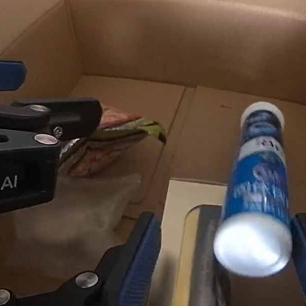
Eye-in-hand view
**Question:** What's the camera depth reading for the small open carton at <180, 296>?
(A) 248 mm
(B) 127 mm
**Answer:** B

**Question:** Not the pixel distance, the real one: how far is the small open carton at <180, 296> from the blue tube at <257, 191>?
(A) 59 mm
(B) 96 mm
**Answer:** A

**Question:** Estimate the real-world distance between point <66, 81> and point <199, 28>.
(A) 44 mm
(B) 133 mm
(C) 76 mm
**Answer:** B

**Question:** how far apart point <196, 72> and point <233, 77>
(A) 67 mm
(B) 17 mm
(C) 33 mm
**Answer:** C

